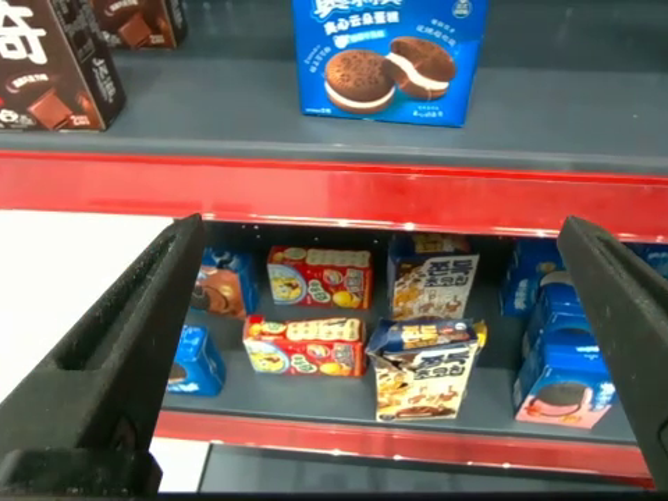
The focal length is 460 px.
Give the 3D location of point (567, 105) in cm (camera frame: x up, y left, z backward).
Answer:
(10.0, -16.0, -30.8)

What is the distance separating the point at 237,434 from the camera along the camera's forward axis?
1.965 feet

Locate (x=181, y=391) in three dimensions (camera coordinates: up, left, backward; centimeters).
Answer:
(-18.4, 19.8, -59.4)

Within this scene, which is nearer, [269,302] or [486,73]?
[486,73]

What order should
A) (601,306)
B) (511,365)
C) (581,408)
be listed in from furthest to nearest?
(511,365) > (581,408) > (601,306)

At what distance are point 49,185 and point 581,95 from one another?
14.44 inches

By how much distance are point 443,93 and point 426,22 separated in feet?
0.142

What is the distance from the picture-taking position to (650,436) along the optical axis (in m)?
0.087

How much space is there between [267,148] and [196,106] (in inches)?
3.08

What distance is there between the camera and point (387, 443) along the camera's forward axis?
567mm

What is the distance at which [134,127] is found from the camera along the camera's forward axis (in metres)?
0.302

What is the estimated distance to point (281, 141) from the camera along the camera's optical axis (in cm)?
28.4

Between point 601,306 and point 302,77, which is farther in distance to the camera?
point 302,77

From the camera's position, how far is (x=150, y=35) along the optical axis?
15.14 inches

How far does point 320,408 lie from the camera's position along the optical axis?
0.582 metres

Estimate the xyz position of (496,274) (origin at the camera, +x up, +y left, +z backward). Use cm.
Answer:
(-3.8, -25.5, -70.7)

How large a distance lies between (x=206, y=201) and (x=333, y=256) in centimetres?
35.6

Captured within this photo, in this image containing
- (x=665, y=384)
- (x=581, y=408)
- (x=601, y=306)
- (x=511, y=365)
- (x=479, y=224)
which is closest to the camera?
(x=665, y=384)

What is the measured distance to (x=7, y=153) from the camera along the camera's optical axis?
0.965ft

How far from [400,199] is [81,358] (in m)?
0.220

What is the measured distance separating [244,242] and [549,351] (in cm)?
43.2

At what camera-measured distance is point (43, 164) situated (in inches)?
11.56

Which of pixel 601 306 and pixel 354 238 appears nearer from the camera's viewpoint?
pixel 601 306
